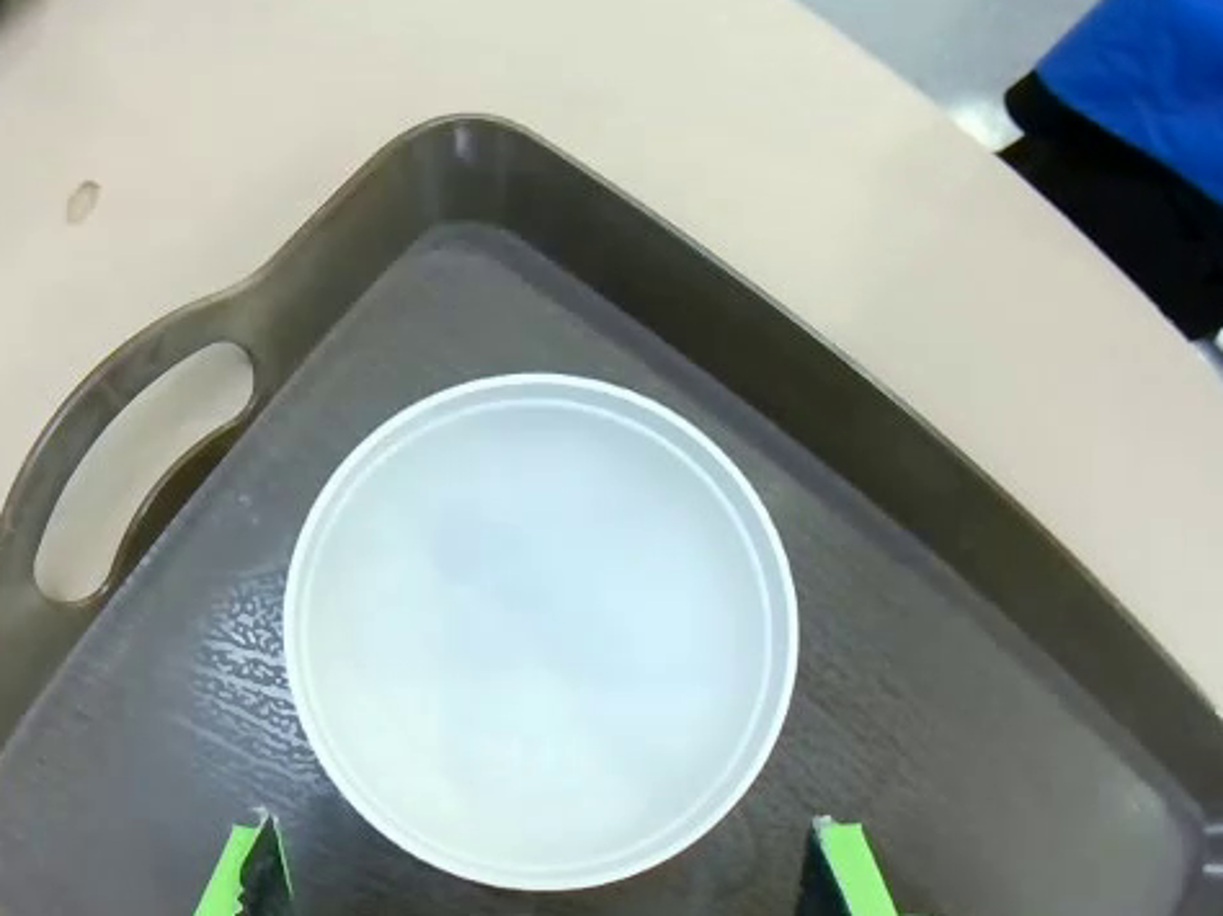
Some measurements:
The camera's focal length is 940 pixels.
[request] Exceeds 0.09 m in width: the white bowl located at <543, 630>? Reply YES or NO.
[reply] YES
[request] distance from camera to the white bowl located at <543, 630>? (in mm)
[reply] 247 mm
